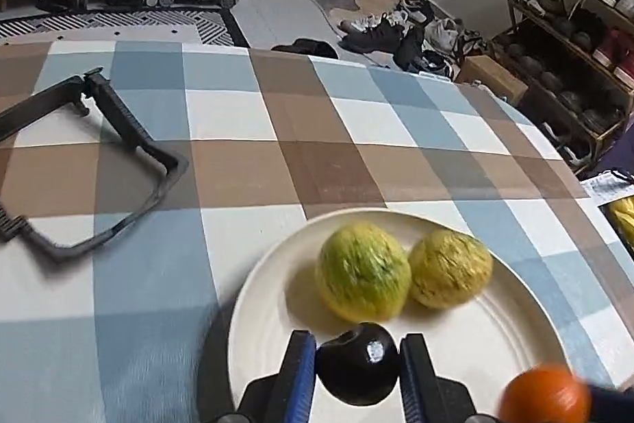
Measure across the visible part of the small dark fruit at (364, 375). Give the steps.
Actual size ≈ 2.5 cm
Endpoints: (342, 333), (379, 403)
Size in pixels = √((379 − 342)² + (403 − 333)²) = 79 px
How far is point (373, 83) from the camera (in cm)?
51.3
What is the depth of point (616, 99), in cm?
162.9
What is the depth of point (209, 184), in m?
0.311
